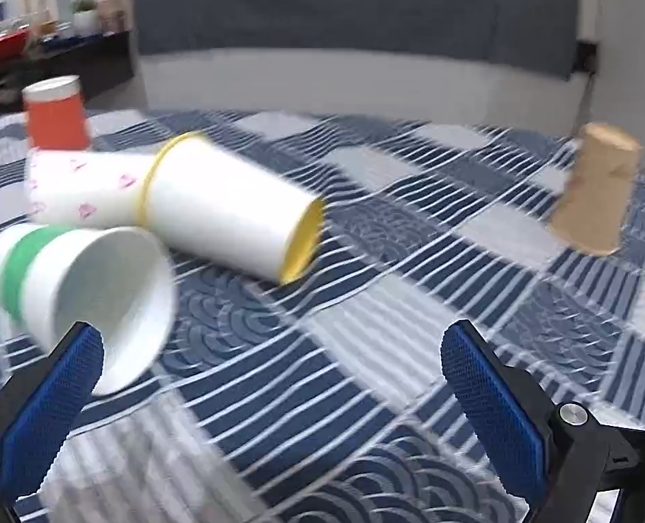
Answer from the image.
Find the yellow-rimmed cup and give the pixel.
(234, 218)
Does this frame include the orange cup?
Yes
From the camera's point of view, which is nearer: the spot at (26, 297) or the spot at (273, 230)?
The spot at (26, 297) is closer to the camera.
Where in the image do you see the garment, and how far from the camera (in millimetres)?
The camera can't see the garment from here.
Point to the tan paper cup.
(597, 191)
